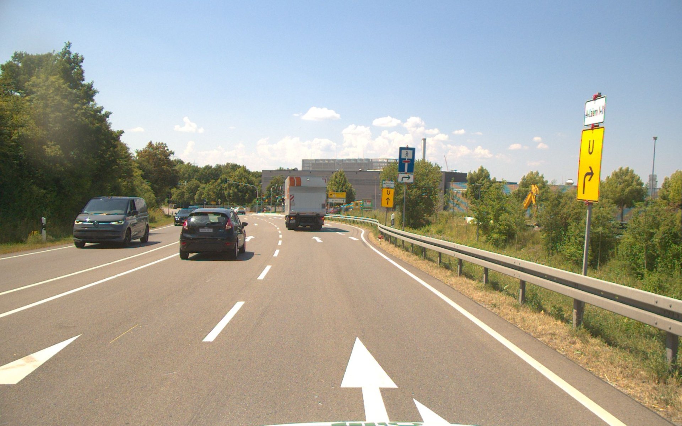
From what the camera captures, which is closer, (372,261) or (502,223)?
(372,261)

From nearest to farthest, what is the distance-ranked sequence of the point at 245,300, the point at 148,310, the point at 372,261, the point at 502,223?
the point at 148,310, the point at 245,300, the point at 372,261, the point at 502,223

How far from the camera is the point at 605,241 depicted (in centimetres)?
3030

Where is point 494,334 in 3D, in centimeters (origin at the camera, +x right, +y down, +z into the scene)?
(186, 149, 718)

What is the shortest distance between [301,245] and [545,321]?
1620 centimetres

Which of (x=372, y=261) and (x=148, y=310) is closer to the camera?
(x=148, y=310)

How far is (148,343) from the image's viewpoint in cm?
652

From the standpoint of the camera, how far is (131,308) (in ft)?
28.7

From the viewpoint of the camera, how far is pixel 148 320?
26.0 ft

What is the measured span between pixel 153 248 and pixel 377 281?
40.6ft

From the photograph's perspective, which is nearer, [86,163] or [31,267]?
[31,267]

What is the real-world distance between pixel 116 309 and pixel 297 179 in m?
29.6

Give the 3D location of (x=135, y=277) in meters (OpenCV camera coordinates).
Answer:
(-4.64, 1.42, 12.63)

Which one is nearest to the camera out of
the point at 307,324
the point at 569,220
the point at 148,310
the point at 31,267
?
the point at 307,324

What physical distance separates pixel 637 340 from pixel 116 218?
19752 mm

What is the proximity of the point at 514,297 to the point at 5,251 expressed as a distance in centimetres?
1691

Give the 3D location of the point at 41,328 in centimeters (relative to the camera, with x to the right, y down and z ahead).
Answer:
(-390, 144, 731)

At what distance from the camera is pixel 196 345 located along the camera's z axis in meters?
6.41

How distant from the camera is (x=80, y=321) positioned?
7842mm

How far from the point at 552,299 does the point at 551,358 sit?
4.27 m

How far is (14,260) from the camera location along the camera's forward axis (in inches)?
653

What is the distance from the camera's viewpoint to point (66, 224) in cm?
3276

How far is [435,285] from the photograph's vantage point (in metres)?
11.6
